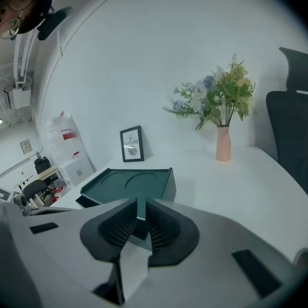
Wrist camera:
Along the camera's viewing axis, the spot at pixel x=85, y=100 is 54.9 cm out.
Given the spot at pixel x=112, y=142 and the spot at pixel x=207, y=140, the farther one from the lens is the spot at pixel x=112, y=142.
Along the camera's viewing axis, the spot at pixel x=169, y=86 is 37.0 cm out.
